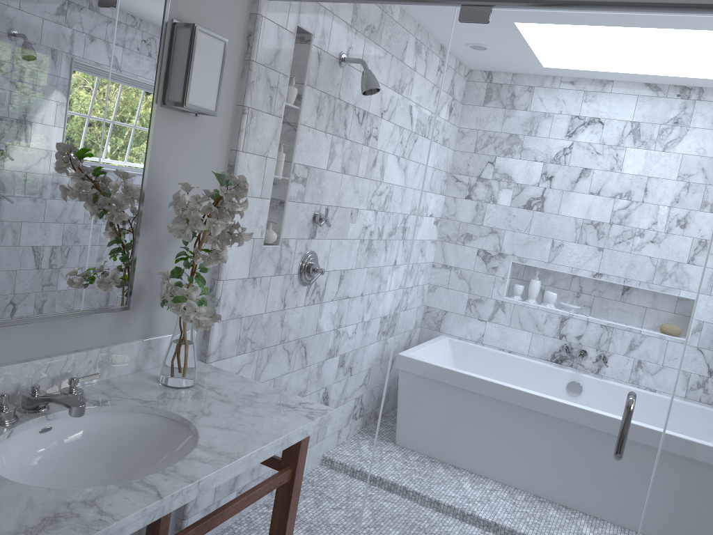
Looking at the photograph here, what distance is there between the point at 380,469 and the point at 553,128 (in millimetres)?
3930

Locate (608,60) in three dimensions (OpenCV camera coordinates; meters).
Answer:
(2.59, -2.13, 6.35)

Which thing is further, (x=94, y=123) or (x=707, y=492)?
(x=707, y=492)

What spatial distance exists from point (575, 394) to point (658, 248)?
1.60 meters

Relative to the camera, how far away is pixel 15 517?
1175mm

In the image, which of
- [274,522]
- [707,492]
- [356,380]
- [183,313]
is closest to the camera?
[183,313]

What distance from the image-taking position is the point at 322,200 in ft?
18.1

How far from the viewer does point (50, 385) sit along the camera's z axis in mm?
1757

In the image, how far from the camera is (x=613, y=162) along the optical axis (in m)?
6.12

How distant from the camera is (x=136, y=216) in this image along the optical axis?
190 cm

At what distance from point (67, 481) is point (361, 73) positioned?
5.18m

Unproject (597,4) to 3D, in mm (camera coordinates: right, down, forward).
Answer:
(672, -734, 1724)

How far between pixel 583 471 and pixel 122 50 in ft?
13.6

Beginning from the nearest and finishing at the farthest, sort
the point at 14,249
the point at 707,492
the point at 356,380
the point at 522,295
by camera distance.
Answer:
the point at 14,249, the point at 707,492, the point at 356,380, the point at 522,295

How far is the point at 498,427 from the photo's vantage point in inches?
187

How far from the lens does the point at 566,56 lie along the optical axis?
21.4ft

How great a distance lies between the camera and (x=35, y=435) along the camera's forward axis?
1610mm

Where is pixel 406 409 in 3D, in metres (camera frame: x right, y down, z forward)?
(0.41, 1.18, 5.12)

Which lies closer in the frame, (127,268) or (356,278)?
(127,268)

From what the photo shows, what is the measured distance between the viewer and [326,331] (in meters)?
5.14

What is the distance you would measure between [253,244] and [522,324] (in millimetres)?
2566

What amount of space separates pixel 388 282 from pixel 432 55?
8.57 feet

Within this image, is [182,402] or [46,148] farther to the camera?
[182,402]
